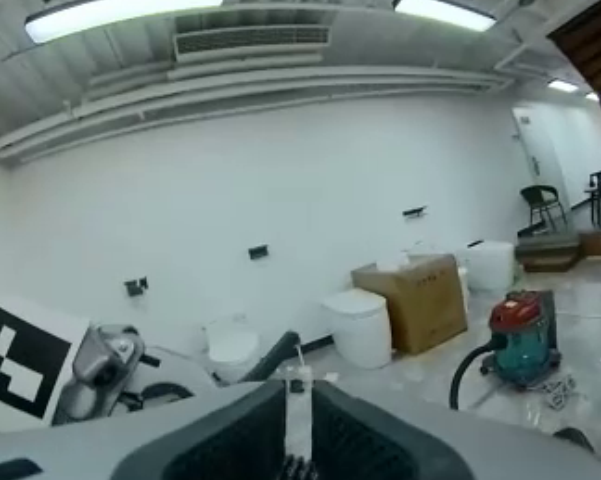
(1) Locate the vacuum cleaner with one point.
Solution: <520, 330>
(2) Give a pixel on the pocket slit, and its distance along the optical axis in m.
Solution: The camera can't see the pocket slit from here.
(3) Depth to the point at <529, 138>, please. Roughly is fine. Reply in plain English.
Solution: The point at <529, 138> sits 3.9 meters from the camera.
